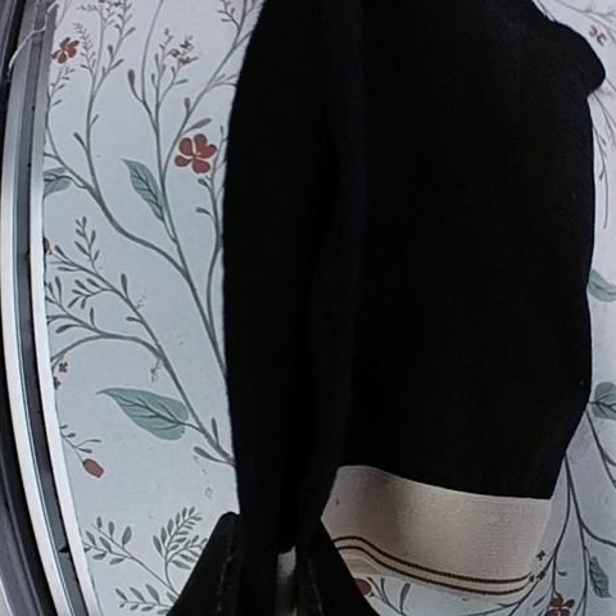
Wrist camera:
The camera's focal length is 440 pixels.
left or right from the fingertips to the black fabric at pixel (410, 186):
right
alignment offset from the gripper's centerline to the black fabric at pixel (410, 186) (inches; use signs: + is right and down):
(1.8, -2.6)
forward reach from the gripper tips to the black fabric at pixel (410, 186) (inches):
2.8
